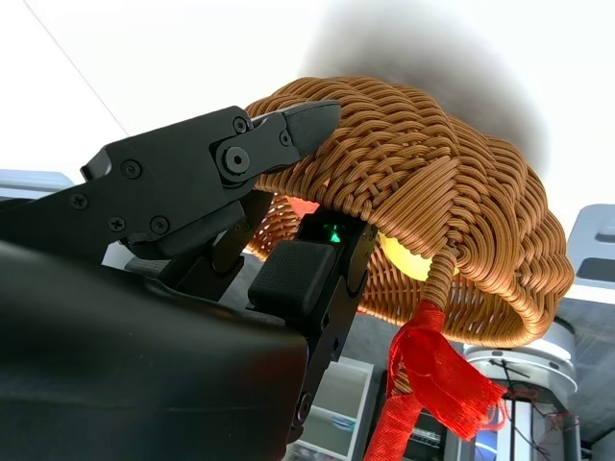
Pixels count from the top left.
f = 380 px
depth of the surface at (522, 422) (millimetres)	1272
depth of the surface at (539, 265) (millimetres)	166
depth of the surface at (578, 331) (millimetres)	1266
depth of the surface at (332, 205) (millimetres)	131
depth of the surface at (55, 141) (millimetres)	355
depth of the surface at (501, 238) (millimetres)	148
